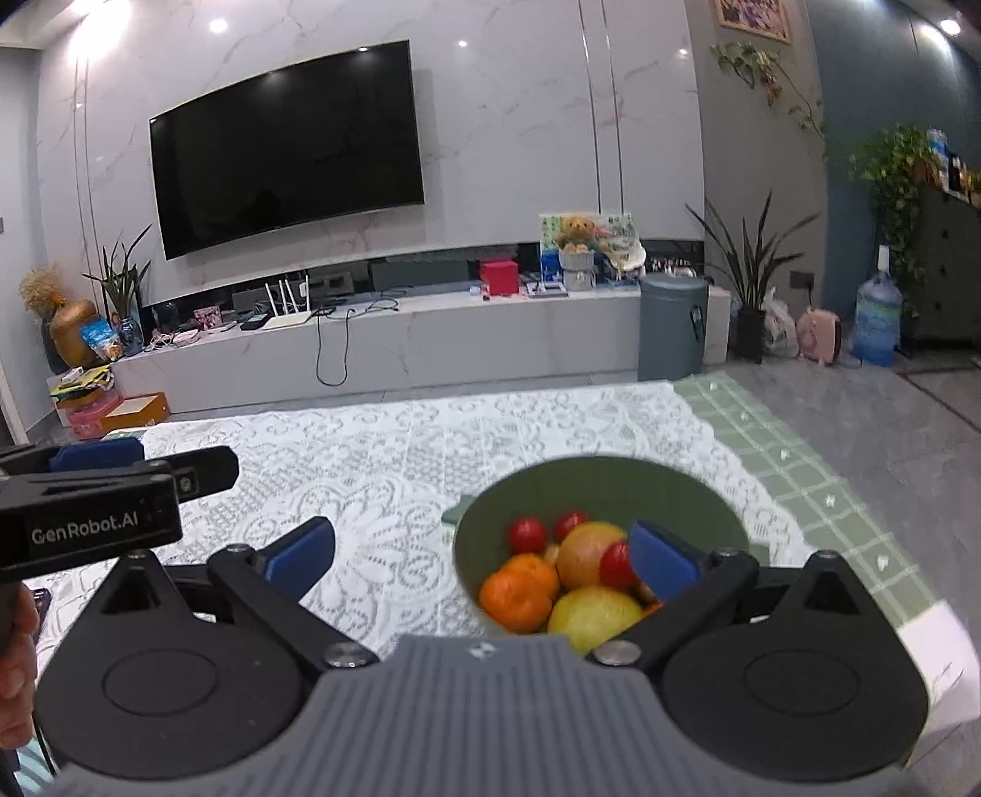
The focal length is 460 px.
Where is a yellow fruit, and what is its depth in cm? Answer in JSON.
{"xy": [590, 615], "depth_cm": 24.6}
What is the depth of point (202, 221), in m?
1.57
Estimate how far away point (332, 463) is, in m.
0.55
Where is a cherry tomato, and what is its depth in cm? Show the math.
Pixel: (529, 535)
Opposite edges: (509, 536), (547, 535)
Apparent size = sqrt((547 - 509)^2 + (536 - 535)^2) = 38 px
True size ≈ 2.9 cm
Distance from the camera = focal length * true size / apparent size = 460 * 2.9 / 38 = 35.1 cm
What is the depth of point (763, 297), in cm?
169.1
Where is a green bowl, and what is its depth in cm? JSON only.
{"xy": [621, 491], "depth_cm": 36.1}
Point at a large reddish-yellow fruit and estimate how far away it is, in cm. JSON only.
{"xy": [580, 552], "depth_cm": 30.6}
